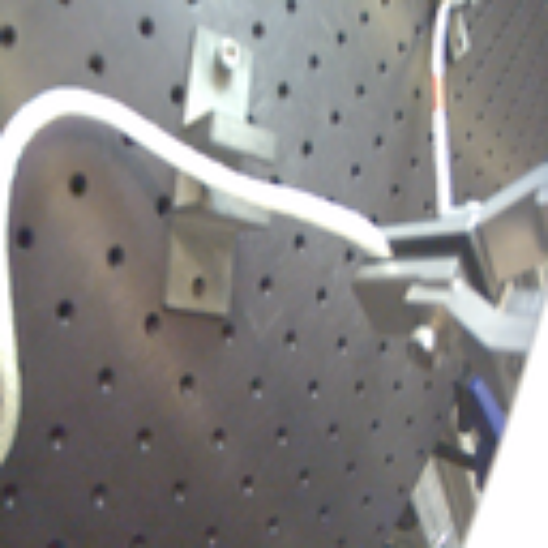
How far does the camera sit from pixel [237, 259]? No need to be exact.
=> Approx. 19 cm
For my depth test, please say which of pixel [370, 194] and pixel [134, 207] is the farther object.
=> Pixel [370, 194]
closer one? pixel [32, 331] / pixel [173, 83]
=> Pixel [32, 331]
